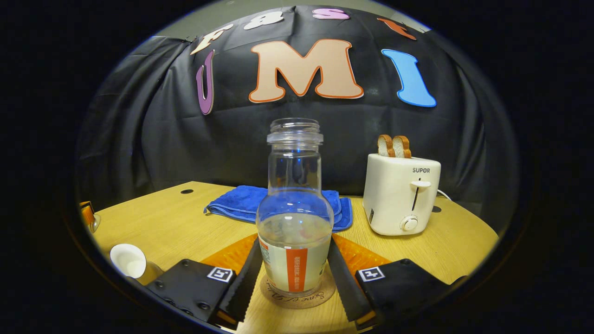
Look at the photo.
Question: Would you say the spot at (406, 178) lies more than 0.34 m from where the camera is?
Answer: No

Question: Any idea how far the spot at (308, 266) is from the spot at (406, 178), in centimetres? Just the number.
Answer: 21.6

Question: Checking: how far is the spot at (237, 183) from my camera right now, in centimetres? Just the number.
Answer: 58.0

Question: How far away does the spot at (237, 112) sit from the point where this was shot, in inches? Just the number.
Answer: 19.2

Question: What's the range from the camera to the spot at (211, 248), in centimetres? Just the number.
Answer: 20.4

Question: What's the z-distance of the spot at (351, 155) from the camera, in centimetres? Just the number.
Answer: 45.3

